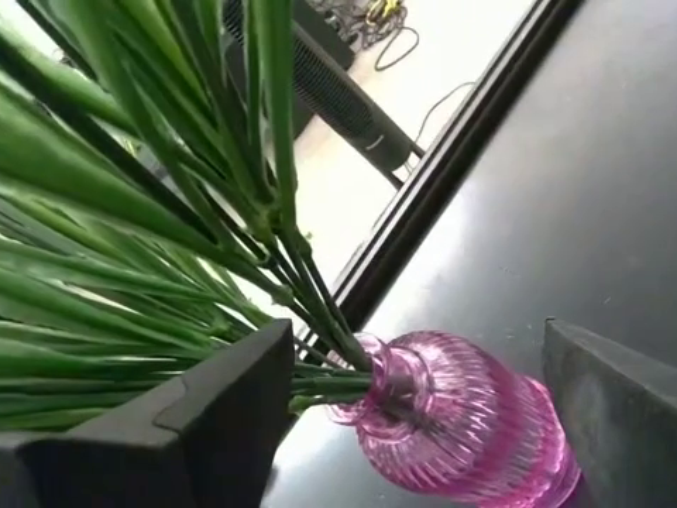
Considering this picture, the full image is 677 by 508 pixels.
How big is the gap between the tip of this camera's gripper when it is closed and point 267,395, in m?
0.040

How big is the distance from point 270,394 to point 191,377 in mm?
17

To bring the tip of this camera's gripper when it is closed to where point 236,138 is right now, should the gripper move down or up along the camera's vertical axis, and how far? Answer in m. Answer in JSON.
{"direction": "up", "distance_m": 0.043}

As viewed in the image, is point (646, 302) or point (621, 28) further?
point (621, 28)

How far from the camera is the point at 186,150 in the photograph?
9.3cm

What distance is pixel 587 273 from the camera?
0.776 feet

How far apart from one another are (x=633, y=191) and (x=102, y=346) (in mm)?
258

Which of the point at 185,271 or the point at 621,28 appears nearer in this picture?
the point at 185,271

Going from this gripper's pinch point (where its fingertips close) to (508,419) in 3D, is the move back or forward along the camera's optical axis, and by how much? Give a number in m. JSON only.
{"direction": "forward", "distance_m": 0.037}

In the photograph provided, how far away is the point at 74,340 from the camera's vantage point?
0.360ft

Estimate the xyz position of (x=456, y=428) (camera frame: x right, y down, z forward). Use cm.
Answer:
(3.6, 5.3, 13.7)

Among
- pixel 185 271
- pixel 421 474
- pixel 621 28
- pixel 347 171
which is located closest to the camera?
pixel 185 271

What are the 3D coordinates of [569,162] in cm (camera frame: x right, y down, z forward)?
(14.5, -5.7, 27.6)

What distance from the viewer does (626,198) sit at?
0.783 feet

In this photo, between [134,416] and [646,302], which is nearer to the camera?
[134,416]

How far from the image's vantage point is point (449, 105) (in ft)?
5.726

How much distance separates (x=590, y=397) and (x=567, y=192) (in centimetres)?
21.9

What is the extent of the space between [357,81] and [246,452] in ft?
8.170

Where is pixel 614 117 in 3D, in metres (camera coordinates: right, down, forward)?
(0.170, -0.084, 0.267)

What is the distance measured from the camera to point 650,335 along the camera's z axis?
0.201 meters

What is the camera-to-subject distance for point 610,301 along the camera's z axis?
0.725ft

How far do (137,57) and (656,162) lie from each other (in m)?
0.259

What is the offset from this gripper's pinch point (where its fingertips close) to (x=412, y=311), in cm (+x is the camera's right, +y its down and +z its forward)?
(3.2, 1.9, 20.6)

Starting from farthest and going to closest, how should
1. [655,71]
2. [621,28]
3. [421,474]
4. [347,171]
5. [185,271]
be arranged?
1. [347,171]
2. [621,28]
3. [655,71]
4. [421,474]
5. [185,271]

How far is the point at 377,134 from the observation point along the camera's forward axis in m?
1.306

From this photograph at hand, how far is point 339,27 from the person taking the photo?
279.9 centimetres

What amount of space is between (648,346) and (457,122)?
8.47 inches
